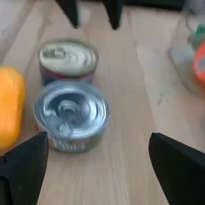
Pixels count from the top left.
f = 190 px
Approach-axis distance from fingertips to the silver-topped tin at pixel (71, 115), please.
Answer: About 95 millimeters along the axis.
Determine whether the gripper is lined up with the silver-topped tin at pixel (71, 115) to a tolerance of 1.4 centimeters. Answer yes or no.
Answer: no
